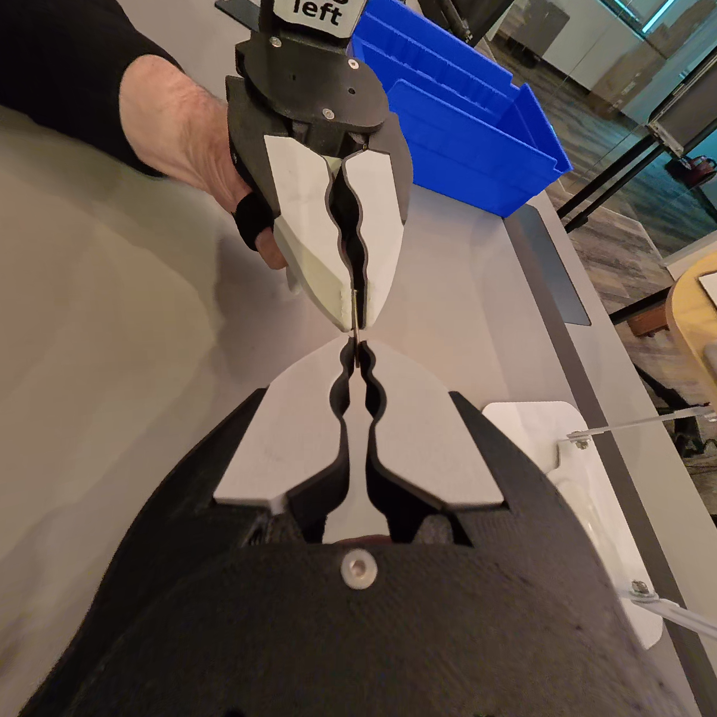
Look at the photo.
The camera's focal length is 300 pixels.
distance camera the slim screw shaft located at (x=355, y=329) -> Estimated at 135 mm.
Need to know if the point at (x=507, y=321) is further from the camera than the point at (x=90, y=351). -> yes
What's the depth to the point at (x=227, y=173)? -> 169 mm from the camera.
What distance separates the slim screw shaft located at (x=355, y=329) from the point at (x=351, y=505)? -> About 148 mm, straight-line.
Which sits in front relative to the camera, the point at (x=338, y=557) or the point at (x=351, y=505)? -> Should be the point at (x=338, y=557).
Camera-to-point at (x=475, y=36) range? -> 868 mm, roughly.
